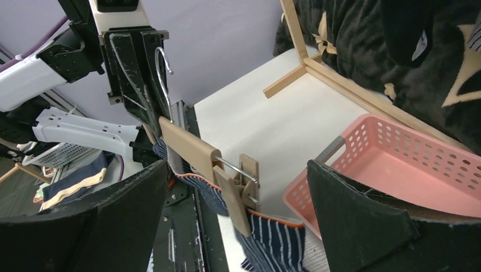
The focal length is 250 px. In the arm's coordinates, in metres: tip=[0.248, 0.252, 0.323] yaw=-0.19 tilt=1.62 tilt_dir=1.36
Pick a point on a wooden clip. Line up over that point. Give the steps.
Wooden clip: pixel (236, 208)
Spot straight below the gripper: (246, 177)
Error right in the image ≈ -0.014 m
Error up in the image ≈ -0.012 m
Image right, in the arm's axes = (cos(yaw), sin(yaw)) = (cos(-0.19), sin(-0.19)) = (0.982, -0.189)
Image up, in the arm's axes = (-sin(yaw), cos(yaw)) = (0.189, 0.982)
Move = error right × image right + error up × image up = -0.014 × (0.982, -0.189) + (-0.012) × (0.189, 0.982) = (-0.016, -0.009) m
Target = tip + move = (0.248, 0.252) + (-0.016, -0.009) = (0.232, 0.243) m
Length of the move = √((-0.016)² + (-0.009)²) = 0.018 m
Lined up already (within 0.02 m)? 0.018 < 0.02, so yes
